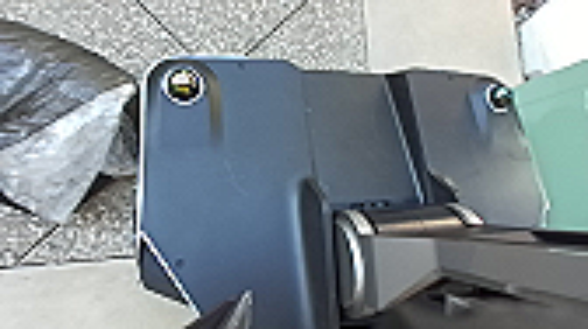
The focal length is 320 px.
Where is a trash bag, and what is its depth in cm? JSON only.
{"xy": [54, 166], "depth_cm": 48.8}
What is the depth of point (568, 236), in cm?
27.5
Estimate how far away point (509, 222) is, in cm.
53.9
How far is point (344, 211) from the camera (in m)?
0.40
